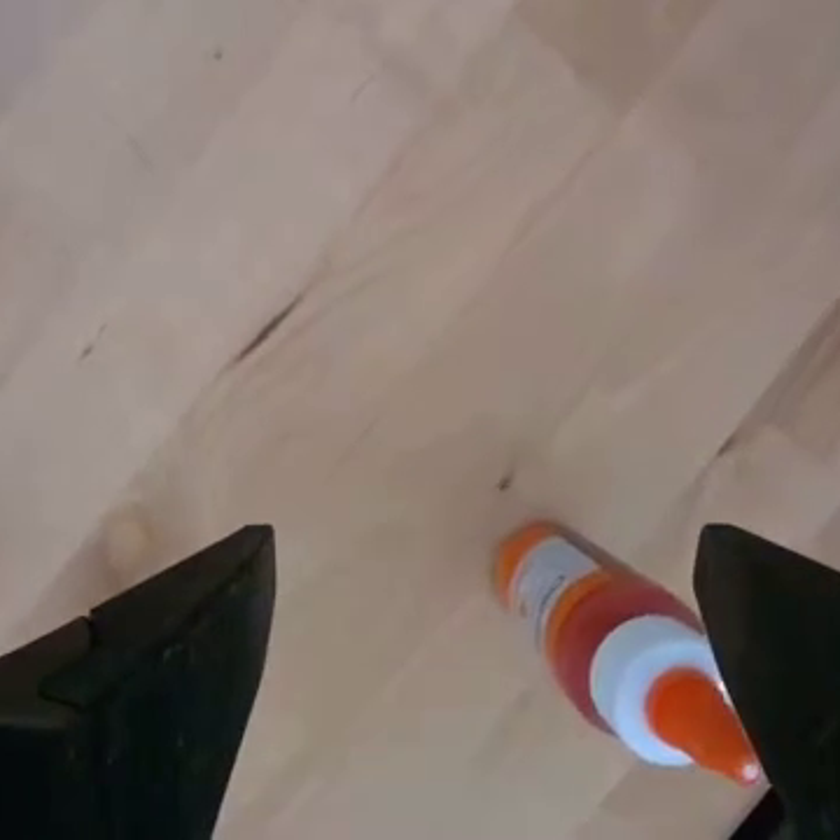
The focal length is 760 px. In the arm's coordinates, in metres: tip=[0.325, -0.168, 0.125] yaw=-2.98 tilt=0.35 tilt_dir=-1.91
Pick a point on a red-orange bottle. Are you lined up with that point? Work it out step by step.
Red-orange bottle: at (586, 642)
Spot straight below the gripper: (352, 471)
Offset right in the picture: about 0.045 m
Offset up in the picture: about -0.034 m
Picture right, in the arm's axes = (cos(yaw), sin(yaw)) = (cos(-2.98), sin(-2.98)) = (-0.987, -0.161)
Picture up, in the arm's axes = (-sin(yaw), cos(yaw)) = (0.161, -0.987)
Move = offset right * picture right + offset up * picture up = 0.045 * (-0.987, -0.161) + (-0.034) * (0.161, -0.987) = (-0.050, 0.026) m
Target = tip + move = (0.325, -0.168) + (-0.050, 0.026) = (0.275, -0.142) m
Distance to move = sqrt((-0.050)^2 + 0.026^2) = 0.056 m
Lined up (within 0.02 m)? 0.056 >= 0.02, so no
